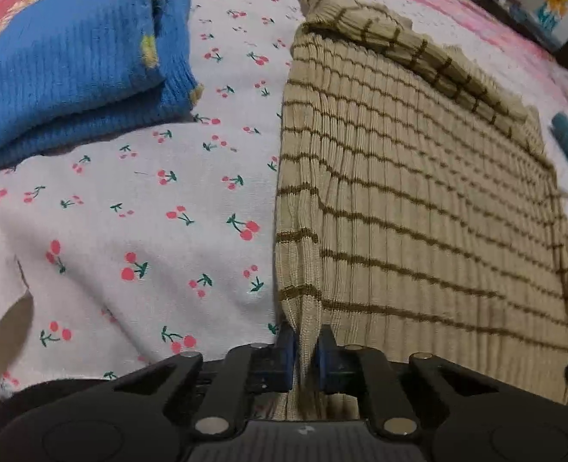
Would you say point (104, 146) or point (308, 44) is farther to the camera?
point (308, 44)

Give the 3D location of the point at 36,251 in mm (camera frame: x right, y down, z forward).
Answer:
(-132, 7, 133)

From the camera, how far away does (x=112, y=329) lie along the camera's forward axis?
13.8cm

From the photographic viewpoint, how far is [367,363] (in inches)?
3.48

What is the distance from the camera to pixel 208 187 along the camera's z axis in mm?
181

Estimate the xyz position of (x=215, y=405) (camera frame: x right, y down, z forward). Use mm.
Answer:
(-17, 40, 66)

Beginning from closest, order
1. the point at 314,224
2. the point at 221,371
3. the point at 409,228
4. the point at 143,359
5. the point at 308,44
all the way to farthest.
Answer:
the point at 221,371 < the point at 143,359 < the point at 314,224 < the point at 409,228 < the point at 308,44

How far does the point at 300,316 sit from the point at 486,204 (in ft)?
0.675

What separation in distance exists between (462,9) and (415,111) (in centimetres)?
82.3

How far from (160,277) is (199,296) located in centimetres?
2.2

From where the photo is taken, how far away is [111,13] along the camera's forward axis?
0.150 meters

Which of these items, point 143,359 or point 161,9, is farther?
point 161,9

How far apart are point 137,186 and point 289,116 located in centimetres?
11.1

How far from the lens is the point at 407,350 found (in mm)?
164

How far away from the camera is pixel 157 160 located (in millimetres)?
181

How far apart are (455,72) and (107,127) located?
323mm

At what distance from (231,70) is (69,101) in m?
0.123

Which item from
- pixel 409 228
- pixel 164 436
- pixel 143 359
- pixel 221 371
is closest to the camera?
pixel 164 436

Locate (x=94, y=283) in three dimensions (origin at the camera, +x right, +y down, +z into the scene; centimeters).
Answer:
(-9.5, 2.4, 13.9)

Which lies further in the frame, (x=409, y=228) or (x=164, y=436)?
(x=409, y=228)

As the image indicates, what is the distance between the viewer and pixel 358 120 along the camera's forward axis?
0.231m

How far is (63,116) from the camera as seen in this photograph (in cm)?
15.7

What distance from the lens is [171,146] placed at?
0.612 ft
